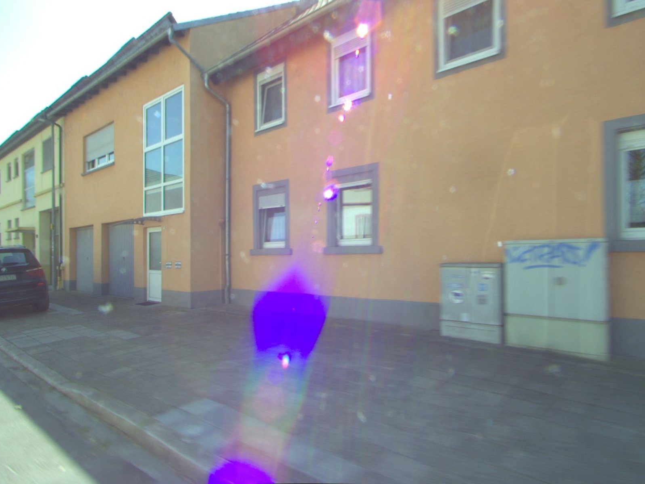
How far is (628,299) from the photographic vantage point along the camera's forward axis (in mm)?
5217

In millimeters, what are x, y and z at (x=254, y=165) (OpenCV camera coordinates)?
(-1702, -1830, 9809)

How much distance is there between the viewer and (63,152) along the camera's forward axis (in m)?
15.3

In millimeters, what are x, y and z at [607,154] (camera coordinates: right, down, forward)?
(3716, -1091, 5376)

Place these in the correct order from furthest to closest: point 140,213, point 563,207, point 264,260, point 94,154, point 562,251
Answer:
point 94,154, point 140,213, point 264,260, point 563,207, point 562,251

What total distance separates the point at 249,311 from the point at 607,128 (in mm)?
7179

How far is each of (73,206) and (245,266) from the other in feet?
29.9

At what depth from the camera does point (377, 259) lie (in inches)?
296

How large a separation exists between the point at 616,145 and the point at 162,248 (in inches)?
379

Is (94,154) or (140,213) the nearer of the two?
(140,213)

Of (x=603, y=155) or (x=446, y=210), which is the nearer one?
(x=603, y=155)

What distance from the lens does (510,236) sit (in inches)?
240

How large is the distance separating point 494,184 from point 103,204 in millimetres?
11957

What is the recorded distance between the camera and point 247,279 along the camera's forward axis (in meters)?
9.87

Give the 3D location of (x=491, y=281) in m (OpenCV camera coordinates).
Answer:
(2.41, 0.54, 5.78)

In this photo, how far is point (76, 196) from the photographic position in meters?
14.5

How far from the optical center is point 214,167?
10149mm

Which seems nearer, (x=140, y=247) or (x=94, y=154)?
(x=140, y=247)

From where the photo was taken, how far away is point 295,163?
8895 millimetres

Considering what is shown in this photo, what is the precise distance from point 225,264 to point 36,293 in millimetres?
4406

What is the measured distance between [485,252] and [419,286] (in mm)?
1235

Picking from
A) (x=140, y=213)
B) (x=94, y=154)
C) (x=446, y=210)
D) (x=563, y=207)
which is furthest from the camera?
(x=94, y=154)

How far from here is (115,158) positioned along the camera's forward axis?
12.3m
